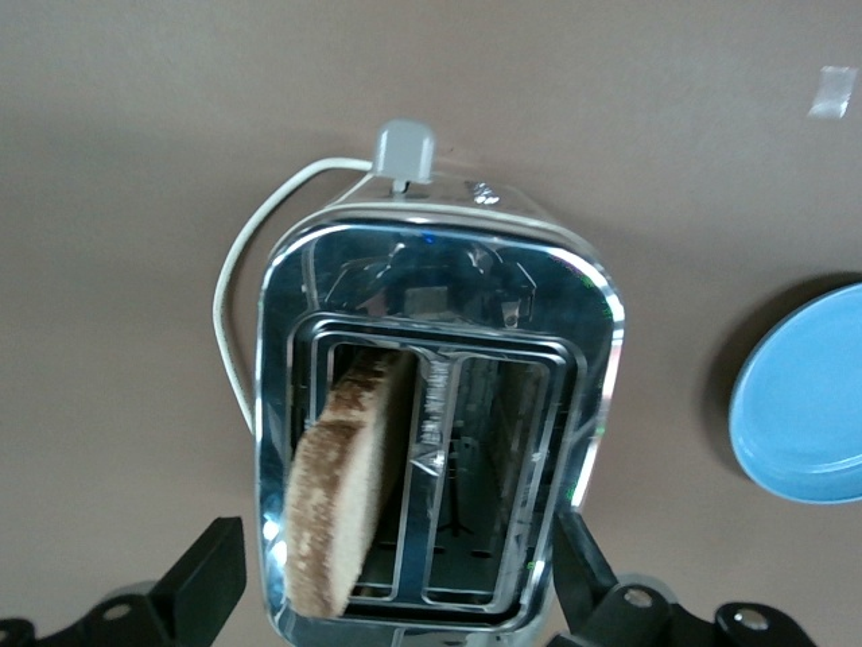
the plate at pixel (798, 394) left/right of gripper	right
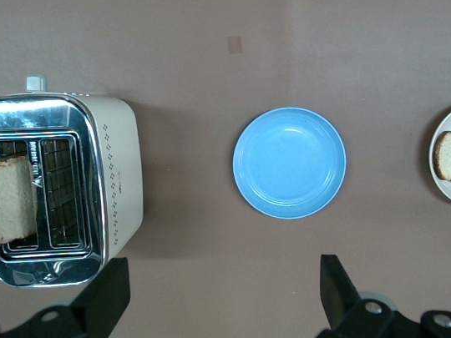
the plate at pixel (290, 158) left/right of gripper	right
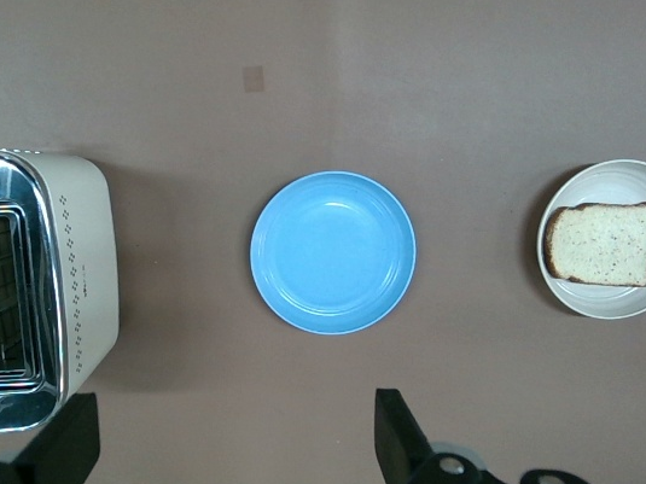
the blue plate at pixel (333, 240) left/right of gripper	right
